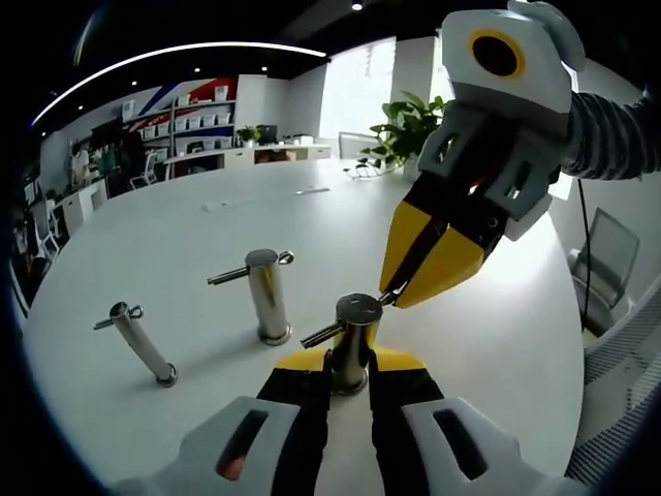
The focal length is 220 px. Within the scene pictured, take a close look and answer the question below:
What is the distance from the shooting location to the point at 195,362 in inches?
4.31

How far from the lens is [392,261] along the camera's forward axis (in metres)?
0.106

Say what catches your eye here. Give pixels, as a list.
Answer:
- cotter pin (321,335)

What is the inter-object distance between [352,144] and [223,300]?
1660 mm

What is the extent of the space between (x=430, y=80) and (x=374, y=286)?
9.618 feet

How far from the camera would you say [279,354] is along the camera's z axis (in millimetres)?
131

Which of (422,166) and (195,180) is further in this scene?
(195,180)

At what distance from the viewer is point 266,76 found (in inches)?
153.51

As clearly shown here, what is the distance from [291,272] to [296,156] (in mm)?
3496

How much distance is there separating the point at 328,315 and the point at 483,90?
0.188m

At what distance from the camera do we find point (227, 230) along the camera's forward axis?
28.2cm

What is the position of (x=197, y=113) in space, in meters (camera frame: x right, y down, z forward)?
(-3.305, -3.110, 3.308)

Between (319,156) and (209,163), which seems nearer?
(319,156)

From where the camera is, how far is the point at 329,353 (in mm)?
100

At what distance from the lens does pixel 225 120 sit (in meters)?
3.724

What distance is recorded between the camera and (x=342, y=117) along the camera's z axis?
11.433 feet

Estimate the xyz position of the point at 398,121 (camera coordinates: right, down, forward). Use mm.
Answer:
(210, -524, 747)

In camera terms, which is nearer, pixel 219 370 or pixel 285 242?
pixel 219 370
